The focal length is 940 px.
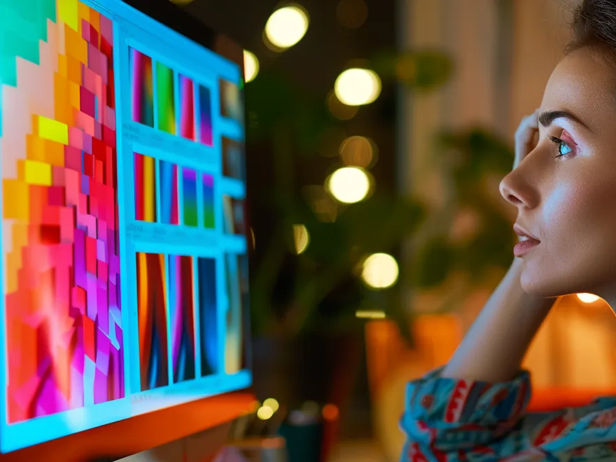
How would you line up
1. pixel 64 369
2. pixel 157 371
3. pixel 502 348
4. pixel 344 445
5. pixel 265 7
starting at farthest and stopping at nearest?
pixel 265 7, pixel 344 445, pixel 502 348, pixel 157 371, pixel 64 369

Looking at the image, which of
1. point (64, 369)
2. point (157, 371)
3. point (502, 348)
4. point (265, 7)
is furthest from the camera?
point (265, 7)

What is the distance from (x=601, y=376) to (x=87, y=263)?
2.30 m

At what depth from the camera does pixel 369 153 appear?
8.67 ft

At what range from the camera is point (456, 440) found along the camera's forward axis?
0.93 metres

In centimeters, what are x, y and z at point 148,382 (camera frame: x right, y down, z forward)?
(-12, 12, 75)

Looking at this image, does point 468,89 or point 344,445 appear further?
point 468,89

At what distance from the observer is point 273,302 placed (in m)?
2.38

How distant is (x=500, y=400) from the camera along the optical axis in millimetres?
935

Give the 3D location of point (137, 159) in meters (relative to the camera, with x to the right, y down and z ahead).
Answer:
(-0.13, -0.05, 0.74)

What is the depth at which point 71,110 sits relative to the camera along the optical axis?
2.15ft

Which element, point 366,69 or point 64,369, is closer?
point 64,369

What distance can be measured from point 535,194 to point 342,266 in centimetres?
119

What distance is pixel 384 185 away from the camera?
2671 mm

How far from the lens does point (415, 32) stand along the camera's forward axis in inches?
105

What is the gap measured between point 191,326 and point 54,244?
23 cm

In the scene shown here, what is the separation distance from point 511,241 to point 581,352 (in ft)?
2.15

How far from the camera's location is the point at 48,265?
0.61 metres

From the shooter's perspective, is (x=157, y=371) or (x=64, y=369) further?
(x=157, y=371)

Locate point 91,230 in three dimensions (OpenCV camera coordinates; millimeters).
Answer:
(-147, 0, 665)

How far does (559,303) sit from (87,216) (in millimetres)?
2029

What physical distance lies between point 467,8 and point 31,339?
230 cm

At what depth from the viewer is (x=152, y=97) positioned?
2.54ft
